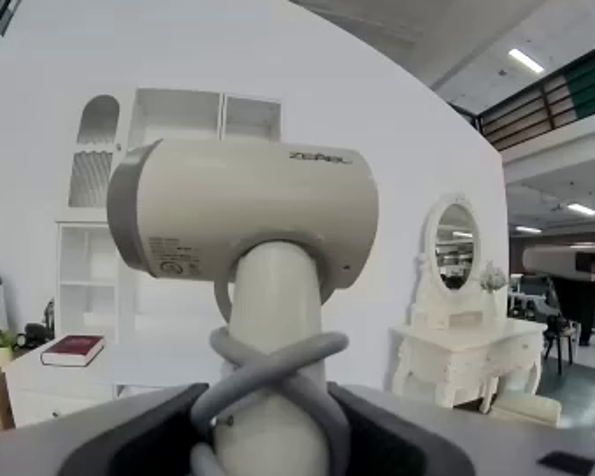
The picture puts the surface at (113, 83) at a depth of 1.24 meters.
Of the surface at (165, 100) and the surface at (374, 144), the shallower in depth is the surface at (165, 100).
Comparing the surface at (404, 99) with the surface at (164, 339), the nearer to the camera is the surface at (164, 339).
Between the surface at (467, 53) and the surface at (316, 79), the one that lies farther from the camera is the surface at (467, 53).
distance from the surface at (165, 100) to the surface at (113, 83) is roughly 0.52 meters
